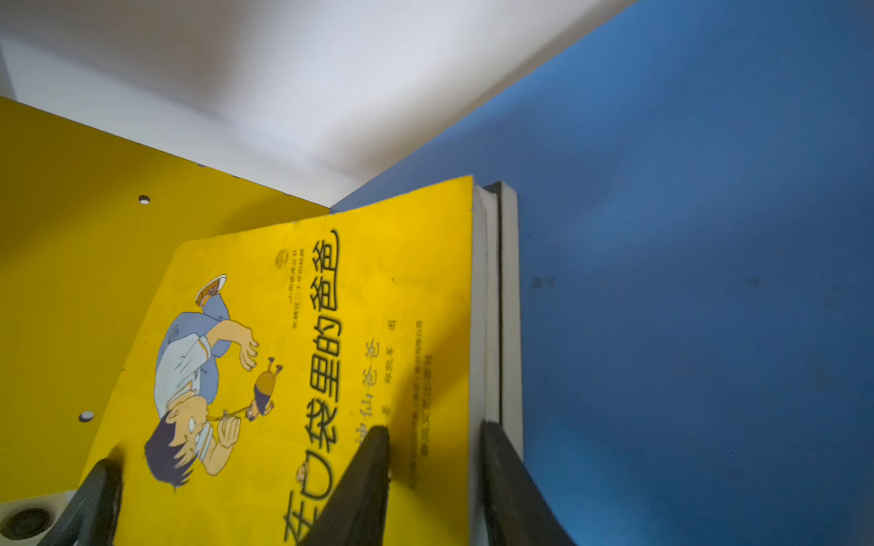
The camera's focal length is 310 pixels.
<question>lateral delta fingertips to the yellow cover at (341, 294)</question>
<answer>Left: 0.032m.</answer>
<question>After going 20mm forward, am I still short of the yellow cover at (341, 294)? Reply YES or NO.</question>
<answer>YES.</answer>
